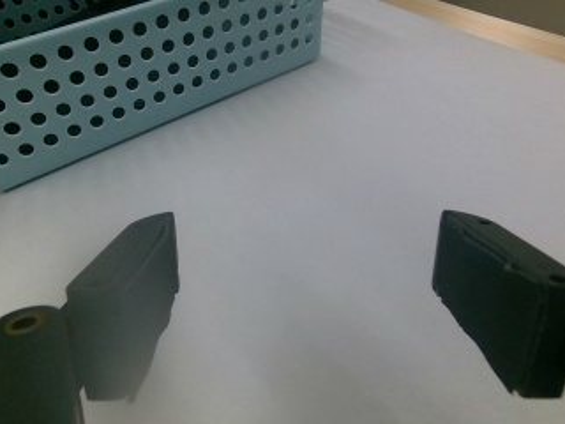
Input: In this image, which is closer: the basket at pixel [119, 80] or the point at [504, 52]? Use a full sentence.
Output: Looking at the basket at pixel [119, 80] and the point at [504, 52], what sits nearer the lens is the basket at pixel [119, 80].
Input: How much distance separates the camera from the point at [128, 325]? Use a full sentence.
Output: The point at [128, 325] appears at a camera distance of 7 cm.
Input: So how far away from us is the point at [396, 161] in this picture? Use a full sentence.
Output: Relative to the camera, the point at [396, 161] sits at a depth of 24 cm.
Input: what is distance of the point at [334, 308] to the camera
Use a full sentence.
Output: Looking through the camera, the point at [334, 308] is about 18 cm away.
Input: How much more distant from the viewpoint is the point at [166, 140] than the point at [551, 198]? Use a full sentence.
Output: The point at [166, 140] is farther from the camera than the point at [551, 198] by 5 cm.
